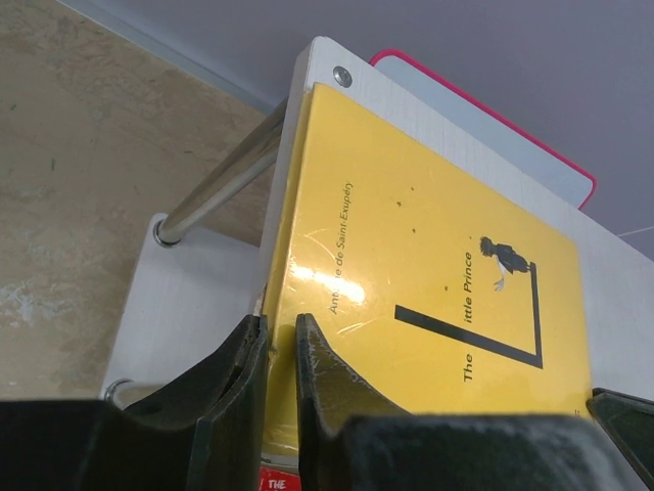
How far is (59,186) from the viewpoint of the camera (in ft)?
1.47

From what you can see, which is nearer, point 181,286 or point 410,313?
point 410,313

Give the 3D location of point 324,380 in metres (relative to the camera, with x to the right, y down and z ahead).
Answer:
(-0.001, 0.027, 0.087)

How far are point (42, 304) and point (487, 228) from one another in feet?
1.33

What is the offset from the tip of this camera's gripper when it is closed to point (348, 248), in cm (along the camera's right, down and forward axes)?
(2.4, -2.5, 2.7)

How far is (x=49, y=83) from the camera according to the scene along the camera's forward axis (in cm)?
47.0

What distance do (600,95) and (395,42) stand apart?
277mm

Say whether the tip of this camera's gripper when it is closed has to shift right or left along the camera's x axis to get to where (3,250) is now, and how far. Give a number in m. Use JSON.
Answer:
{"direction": "left", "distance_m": 0.295}

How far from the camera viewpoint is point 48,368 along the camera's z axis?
39.9 cm

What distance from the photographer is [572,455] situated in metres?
0.03

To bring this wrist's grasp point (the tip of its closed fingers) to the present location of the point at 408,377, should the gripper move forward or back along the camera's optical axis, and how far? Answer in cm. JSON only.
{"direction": "forward", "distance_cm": 2.8}

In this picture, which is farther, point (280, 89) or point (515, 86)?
point (280, 89)

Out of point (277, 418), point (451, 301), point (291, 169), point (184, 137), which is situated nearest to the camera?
point (277, 418)

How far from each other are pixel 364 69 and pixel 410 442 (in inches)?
9.08

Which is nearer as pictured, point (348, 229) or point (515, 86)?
point (348, 229)

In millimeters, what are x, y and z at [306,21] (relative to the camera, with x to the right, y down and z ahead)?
(-26, -269, 529)

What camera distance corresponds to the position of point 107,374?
0.37 m

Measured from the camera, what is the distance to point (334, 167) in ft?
0.60

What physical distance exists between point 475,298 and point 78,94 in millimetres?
489

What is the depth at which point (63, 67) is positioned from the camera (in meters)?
0.48

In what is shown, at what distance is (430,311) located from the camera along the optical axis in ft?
0.64

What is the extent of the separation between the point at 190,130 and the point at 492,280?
457 millimetres

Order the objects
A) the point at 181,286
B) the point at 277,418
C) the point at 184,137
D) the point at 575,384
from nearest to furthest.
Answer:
the point at 277,418 → the point at 575,384 → the point at 181,286 → the point at 184,137

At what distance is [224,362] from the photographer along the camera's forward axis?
3.77 inches

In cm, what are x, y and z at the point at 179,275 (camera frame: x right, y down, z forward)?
(-14.9, 3.0, 43.4)

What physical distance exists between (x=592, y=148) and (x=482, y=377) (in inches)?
23.97

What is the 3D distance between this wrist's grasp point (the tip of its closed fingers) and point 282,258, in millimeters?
24
